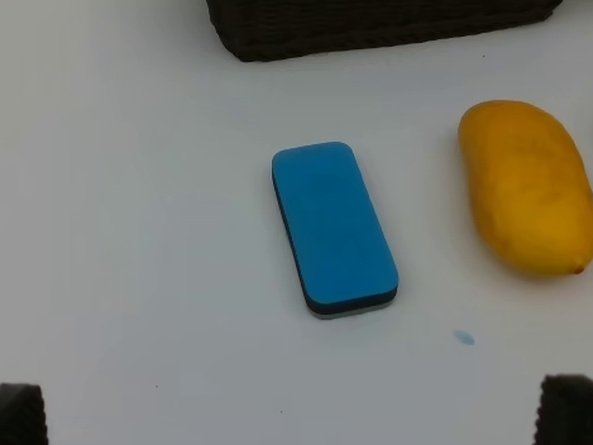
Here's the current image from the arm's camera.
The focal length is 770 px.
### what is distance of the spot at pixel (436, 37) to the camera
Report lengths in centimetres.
52.5cm or so.

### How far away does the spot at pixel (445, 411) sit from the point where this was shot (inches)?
Roughly 14.8in.

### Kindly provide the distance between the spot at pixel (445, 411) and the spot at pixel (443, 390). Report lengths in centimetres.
Close to 1.1cm.

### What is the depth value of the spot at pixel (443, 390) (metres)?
I'd estimate 0.382m.

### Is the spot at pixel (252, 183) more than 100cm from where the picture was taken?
no

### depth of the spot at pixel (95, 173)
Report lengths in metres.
The camera is 0.461m from the spot at pixel (95, 173).

